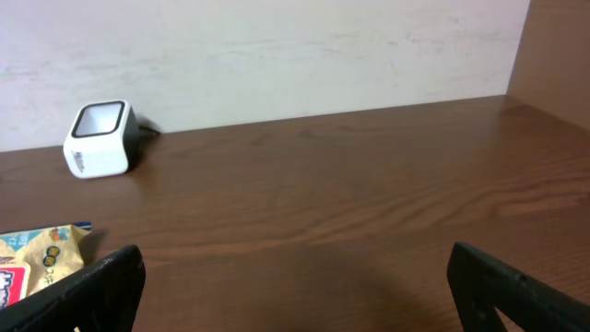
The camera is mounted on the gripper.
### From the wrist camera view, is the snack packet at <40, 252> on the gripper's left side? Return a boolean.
true

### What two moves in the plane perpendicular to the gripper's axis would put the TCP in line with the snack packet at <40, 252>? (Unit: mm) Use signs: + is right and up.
[-235, -117]

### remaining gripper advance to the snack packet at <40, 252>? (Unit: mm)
143

